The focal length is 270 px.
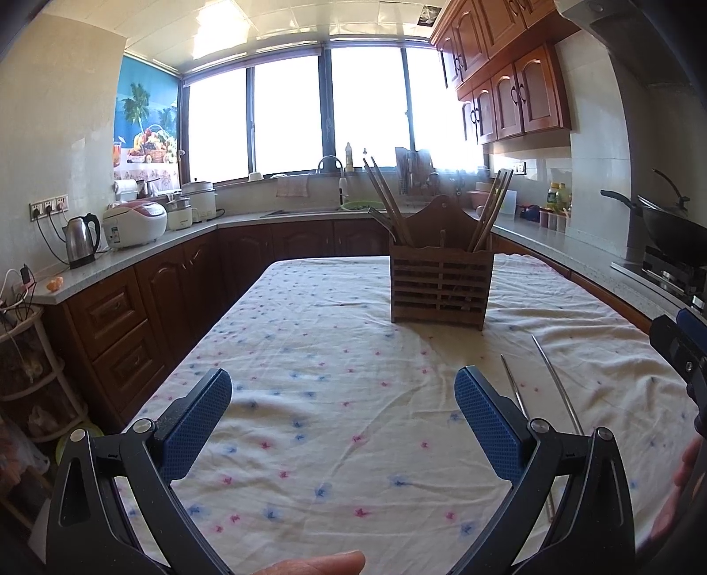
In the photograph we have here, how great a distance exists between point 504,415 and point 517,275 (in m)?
0.618

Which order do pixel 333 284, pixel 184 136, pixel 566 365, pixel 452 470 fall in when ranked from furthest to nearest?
1. pixel 184 136
2. pixel 333 284
3. pixel 566 365
4. pixel 452 470

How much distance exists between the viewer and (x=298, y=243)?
151.3cm

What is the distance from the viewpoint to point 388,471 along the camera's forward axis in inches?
6.81

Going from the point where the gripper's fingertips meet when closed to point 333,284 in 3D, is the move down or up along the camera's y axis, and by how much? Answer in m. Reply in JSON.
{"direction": "up", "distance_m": 0.047}

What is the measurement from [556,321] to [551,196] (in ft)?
3.861

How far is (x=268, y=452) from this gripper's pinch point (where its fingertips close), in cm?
13.3

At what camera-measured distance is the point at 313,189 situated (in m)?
1.902

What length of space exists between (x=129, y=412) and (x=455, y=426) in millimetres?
1110

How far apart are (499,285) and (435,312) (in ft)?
0.787

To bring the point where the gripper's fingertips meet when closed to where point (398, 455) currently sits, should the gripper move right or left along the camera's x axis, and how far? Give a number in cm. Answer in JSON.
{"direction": "right", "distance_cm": 4.7}

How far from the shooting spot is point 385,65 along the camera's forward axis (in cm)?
167.2

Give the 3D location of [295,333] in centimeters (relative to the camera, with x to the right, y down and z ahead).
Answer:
(-6.2, 6.0, 37.9)

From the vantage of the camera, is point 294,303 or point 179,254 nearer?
point 294,303

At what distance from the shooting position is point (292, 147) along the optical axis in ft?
6.564

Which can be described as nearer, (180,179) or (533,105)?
(533,105)

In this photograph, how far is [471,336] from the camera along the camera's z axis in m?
0.345

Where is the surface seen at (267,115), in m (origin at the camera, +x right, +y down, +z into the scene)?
(-0.614, -1.474, 1.901)

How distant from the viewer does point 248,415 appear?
0.233 m

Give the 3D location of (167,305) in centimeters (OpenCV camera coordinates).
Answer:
(-78.4, 6.8, 106.2)

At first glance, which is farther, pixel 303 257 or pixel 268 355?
pixel 303 257

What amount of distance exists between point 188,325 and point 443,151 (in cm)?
217.0

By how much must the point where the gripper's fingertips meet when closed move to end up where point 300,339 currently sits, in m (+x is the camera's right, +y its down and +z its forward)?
(-0.054, 0.032, 0.235)

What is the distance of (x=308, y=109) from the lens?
1.869 metres

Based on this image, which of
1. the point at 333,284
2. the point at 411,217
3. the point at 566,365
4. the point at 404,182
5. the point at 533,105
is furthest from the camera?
the point at 404,182

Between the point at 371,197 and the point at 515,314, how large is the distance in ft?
5.424

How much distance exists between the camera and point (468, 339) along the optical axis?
0.338m
